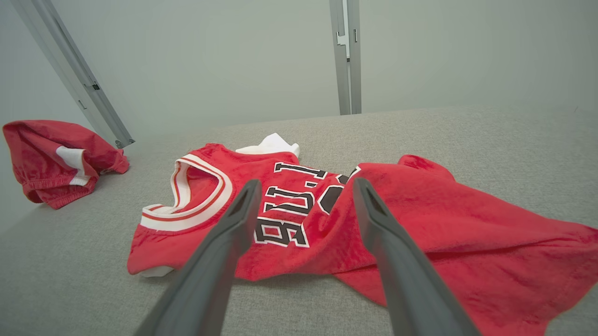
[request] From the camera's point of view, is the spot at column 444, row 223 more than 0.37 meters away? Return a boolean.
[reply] False
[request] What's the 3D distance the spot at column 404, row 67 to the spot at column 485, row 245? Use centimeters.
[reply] Around 66.9 centimeters.
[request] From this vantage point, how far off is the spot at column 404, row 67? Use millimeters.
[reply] Around 690 millimeters.
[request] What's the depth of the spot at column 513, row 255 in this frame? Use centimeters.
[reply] Around 15.4 centimeters.
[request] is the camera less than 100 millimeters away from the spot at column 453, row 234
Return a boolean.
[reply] False
